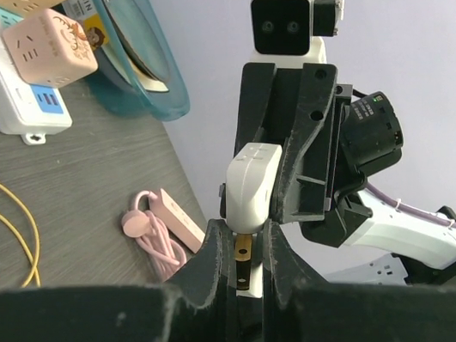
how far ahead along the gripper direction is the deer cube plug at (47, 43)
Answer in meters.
0.236 meters
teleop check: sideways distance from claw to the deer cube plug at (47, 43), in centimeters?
left 19.8 centimeters
